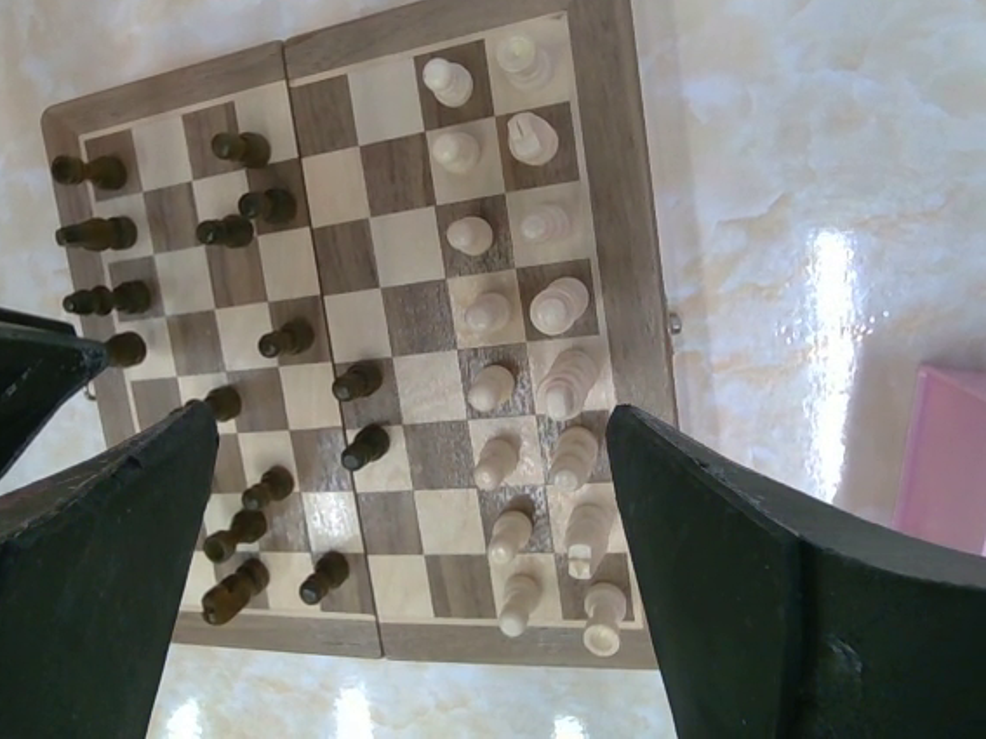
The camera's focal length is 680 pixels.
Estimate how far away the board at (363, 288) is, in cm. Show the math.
True size ≈ 28.6 cm
Opposite edges: (332, 29), (407, 657)
Apparent size = √((407 − 332)² + (657 − 29)²) = 632 px
Distance = focal length × true size / apparent size = 680 × 28.6 / 632 = 30.8 cm
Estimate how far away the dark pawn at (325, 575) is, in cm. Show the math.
True size ≈ 2.9 cm
Opposite edges: (302, 599), (345, 556)
Apparent size = √((345 − 302)² + (599 − 556)²) = 61 px
Distance = focal length × true size / apparent size = 680 × 2.9 / 61 = 32.3 cm
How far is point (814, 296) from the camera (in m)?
0.269
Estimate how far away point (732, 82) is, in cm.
26.7
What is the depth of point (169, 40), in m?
0.342
